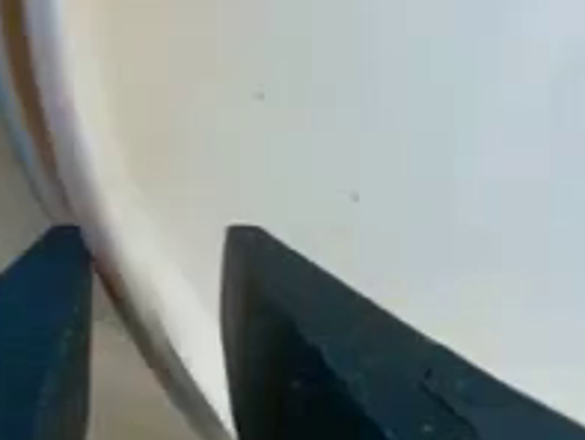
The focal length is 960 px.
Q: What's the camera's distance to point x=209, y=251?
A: 13.0 centimetres
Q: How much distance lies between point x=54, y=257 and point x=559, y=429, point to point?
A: 4.7 centimetres
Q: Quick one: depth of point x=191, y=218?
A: 12.7 centimetres
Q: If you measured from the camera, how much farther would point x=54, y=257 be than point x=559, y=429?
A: 2.2 centimetres
